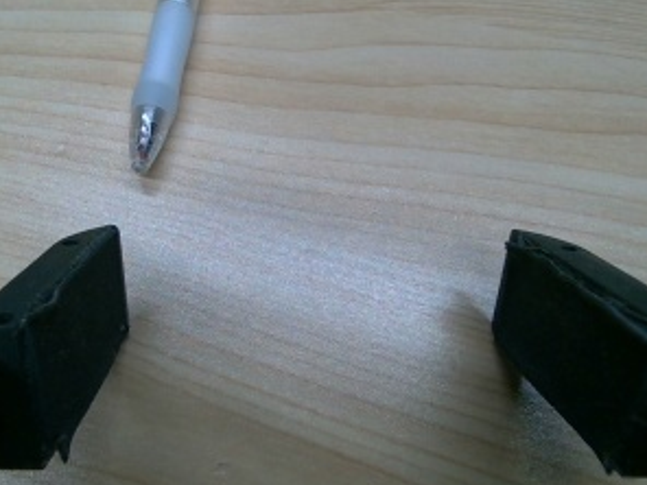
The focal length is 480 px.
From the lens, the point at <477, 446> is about ninety-four millimetres away.
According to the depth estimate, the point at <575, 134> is one hundred thirty-three millimetres from the camera.
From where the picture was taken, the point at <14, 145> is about one hundred fourteen millimetres away.
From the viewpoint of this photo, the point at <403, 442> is ninety-three millimetres away.
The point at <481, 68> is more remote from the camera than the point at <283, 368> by forty-five millimetres.
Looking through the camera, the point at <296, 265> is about one hundred seven millimetres away.
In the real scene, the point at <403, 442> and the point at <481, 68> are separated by one hundred five millimetres, point to point.
